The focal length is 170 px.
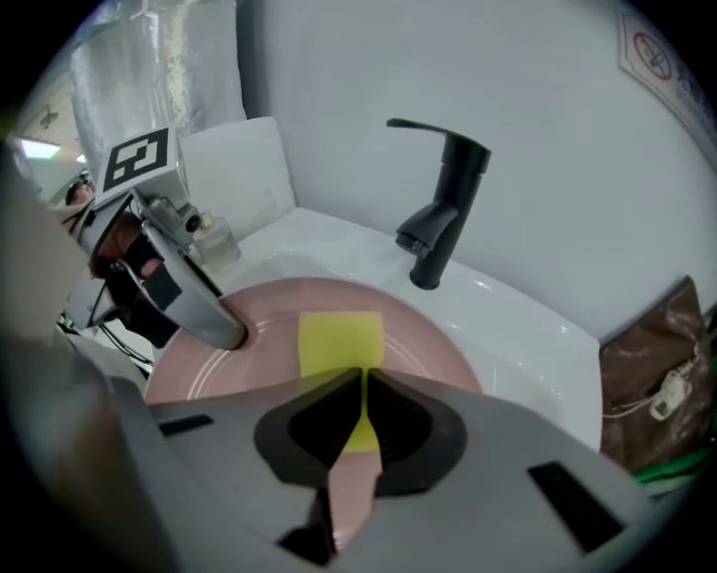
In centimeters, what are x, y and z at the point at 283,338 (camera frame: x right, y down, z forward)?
(-6.1, 4.1, 12.0)

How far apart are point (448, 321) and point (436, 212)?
142 mm

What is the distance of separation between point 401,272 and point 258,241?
29.4cm

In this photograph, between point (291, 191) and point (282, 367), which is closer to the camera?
point (282, 367)

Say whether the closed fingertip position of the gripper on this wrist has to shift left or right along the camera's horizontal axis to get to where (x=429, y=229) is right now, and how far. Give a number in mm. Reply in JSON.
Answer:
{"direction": "right", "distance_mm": 52}

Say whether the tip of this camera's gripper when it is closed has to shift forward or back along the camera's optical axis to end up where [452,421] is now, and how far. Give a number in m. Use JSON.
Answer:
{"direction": "back", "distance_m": 0.062}

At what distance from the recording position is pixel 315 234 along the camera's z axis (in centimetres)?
32.2

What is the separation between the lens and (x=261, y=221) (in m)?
0.35

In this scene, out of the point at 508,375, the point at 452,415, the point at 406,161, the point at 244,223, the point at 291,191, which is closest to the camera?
the point at 452,415

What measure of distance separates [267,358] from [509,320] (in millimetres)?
288

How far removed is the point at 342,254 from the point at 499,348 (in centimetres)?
27.0

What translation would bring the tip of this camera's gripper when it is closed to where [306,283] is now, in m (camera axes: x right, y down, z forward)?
(-0.038, -0.054, 0.024)

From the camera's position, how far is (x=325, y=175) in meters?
0.32

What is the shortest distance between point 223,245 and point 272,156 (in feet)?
0.77

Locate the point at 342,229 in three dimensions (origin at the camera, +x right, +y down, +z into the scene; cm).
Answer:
(-4.1, -11.0, 32.4)

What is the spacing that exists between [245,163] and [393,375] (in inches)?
17.31

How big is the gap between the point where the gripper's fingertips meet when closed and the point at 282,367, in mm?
53

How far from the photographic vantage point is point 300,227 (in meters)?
0.34

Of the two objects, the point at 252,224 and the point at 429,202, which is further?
the point at 252,224

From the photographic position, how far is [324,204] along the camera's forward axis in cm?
37.2

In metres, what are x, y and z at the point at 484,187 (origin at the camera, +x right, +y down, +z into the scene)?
(0.169, -0.137, 0.186)

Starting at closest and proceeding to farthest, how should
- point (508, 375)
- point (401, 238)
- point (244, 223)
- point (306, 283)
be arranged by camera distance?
1. point (401, 238)
2. point (306, 283)
3. point (508, 375)
4. point (244, 223)

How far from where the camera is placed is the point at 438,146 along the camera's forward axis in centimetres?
18.8

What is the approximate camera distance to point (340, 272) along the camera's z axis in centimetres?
26.5

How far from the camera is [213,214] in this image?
263 mm

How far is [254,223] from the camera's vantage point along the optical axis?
34.1cm

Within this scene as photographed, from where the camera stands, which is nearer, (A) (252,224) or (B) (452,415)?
(B) (452,415)
